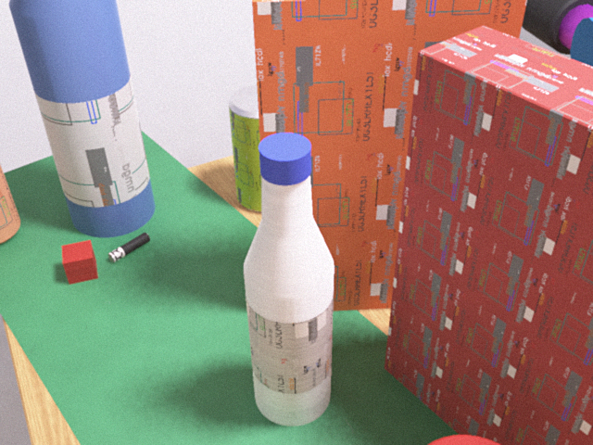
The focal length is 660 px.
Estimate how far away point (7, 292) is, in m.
0.619
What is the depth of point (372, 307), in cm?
59.2
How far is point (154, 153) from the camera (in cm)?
80.1
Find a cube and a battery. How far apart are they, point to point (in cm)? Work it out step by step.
Cube: pixel (79, 261), depth ≈ 61.3 cm
Battery: pixel (129, 247), depth ≈ 65.2 cm
Difference across the image ≈ 3.8 cm
Depth difference = 65.2 − 61.3 = 3.9 cm
Straight-line distance = √(difference across the image² + depth difference²) = √(3.8² + 3.9²) = 5.4 cm
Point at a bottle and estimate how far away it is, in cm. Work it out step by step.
Location: (289, 289)
Edges: (245, 279), (333, 279)
Apparent size = 333 − 245 = 88 px
True size ≈ 5.7 cm
Distance = focal length × true size / apparent size = 660 × 5.7 / 88 = 42.8 cm
